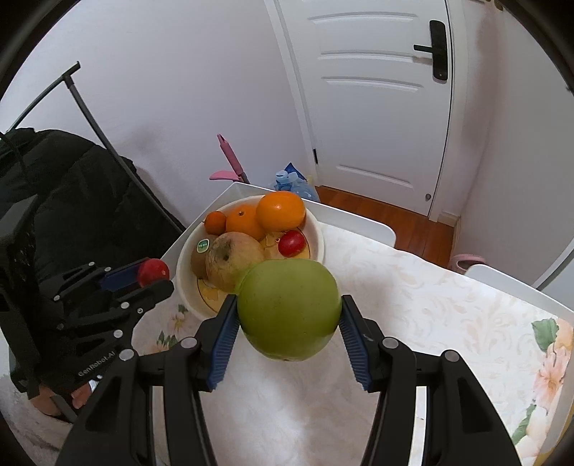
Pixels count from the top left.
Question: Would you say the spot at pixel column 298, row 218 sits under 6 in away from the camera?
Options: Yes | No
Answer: No

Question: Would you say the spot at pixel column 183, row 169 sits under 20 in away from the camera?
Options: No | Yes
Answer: No

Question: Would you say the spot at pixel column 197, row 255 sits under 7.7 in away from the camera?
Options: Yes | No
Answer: No

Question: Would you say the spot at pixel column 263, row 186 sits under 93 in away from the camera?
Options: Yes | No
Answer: Yes

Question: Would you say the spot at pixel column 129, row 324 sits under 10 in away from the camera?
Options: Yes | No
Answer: Yes

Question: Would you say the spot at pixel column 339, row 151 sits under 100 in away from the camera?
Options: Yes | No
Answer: Yes

